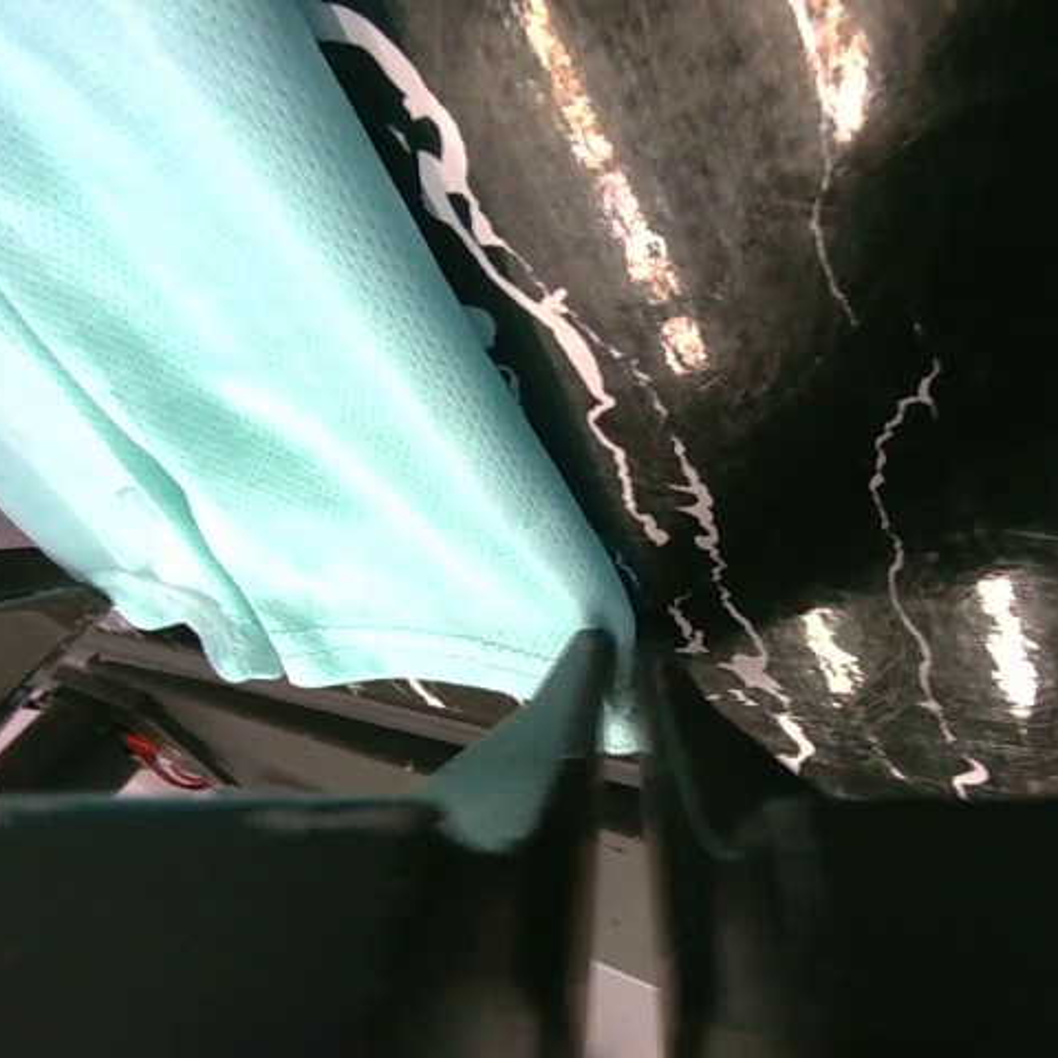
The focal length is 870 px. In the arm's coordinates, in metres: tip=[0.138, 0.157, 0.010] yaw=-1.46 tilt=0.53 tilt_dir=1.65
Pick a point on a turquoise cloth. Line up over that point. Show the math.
Turquoise cloth: pixel (203, 362)
Where the gripper would land: (620, 650)
Gap right in the image: about -0.075 m
Gap up in the image: about 0.038 m
Image right, in the arm's axes = (cos(yaw), sin(yaw)) = (cos(-1.46), sin(-1.46)) = (0.111, -0.994)
Image up, in the arm's axes = (-sin(yaw), cos(yaw)) = (0.994, 0.111)
Move = gap right * image right + gap up * image up = -0.075 * (0.111, -0.994) + 0.038 * (0.994, 0.111) = (0.029, 0.079) m
Goal = tip + move = (0.138, 0.157) + (0.029, 0.079) = (0.167, 0.236) m
Length of the move = sqrt(0.029^2 + 0.079^2) = 0.084 m
Lined up before moving (within 0.02 m)? 0.084 >= 0.02, so no
